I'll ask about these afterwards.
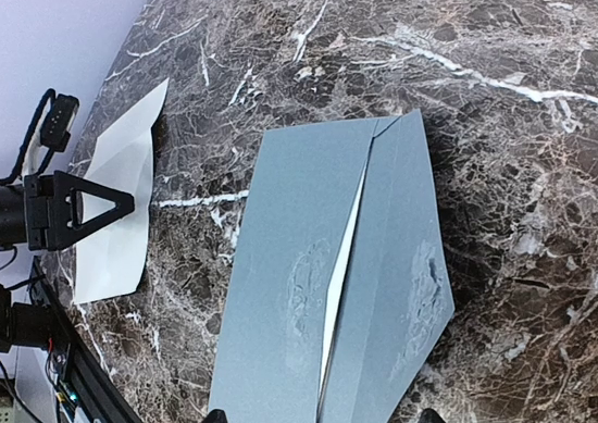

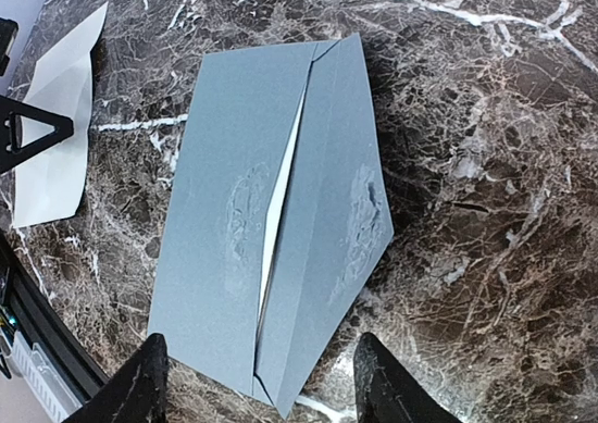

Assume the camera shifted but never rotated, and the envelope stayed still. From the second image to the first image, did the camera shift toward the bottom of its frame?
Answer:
no
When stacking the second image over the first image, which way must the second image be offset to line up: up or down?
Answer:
down
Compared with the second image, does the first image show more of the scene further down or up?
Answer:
up
